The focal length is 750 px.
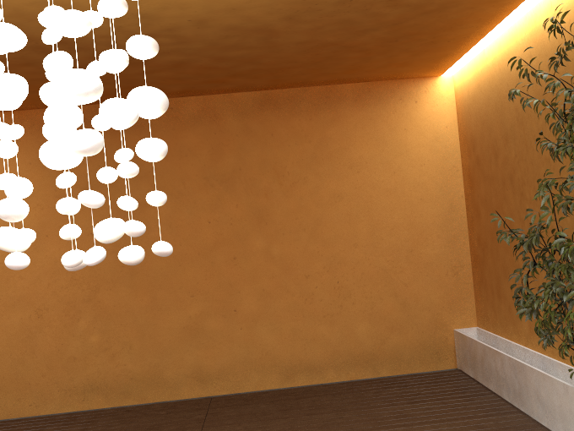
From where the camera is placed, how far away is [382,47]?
6.22m

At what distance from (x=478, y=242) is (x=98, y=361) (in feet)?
12.9

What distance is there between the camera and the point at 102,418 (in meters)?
6.94

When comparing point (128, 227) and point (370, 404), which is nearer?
point (128, 227)

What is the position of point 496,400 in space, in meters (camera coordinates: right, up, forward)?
(1.72, -1.52, 6.04)

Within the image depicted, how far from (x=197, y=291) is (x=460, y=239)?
107 inches

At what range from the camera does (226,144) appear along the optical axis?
24.8ft

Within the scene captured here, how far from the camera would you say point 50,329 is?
746cm

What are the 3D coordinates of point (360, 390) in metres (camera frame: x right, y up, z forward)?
(0.70, -1.64, 6.99)

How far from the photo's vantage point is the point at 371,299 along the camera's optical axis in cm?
758

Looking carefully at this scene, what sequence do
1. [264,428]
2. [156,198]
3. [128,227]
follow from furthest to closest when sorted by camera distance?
[264,428]
[156,198]
[128,227]

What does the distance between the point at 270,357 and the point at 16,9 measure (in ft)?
14.0

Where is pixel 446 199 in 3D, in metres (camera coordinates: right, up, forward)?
(1.63, 0.17, 7.63)

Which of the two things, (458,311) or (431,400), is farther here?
(458,311)

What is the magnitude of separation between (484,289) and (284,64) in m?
2.89

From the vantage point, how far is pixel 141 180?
753cm

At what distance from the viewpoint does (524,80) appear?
5675 mm

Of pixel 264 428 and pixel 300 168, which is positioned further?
pixel 300 168

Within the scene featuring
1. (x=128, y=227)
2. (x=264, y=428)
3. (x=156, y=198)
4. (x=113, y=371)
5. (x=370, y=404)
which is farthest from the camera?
(x=113, y=371)

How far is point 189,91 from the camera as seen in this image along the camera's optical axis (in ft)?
24.0

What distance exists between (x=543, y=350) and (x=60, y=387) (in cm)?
460

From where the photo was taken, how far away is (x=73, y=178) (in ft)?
9.32

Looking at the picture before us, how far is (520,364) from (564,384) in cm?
83
